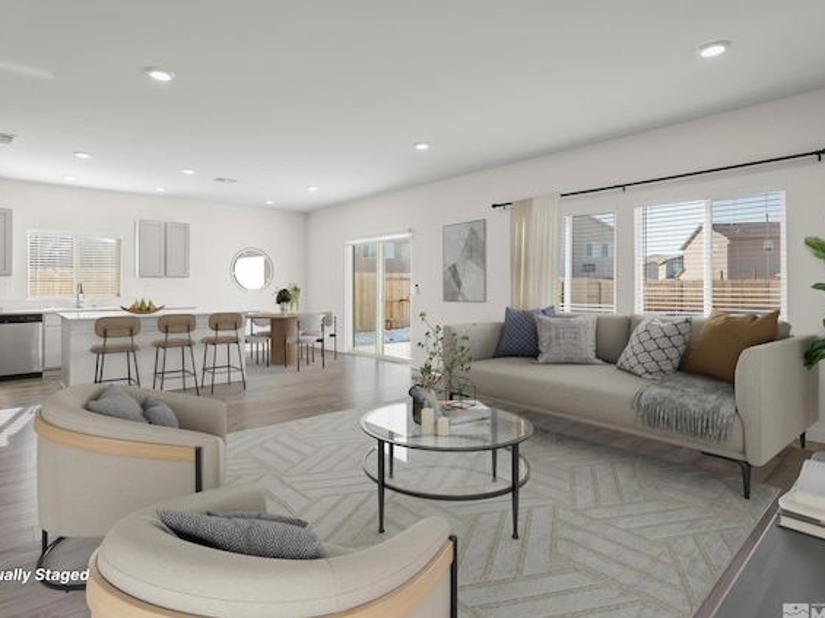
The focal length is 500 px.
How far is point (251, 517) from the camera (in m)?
1.219
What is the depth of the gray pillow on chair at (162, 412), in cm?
220.3
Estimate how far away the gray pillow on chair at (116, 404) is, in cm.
209.4
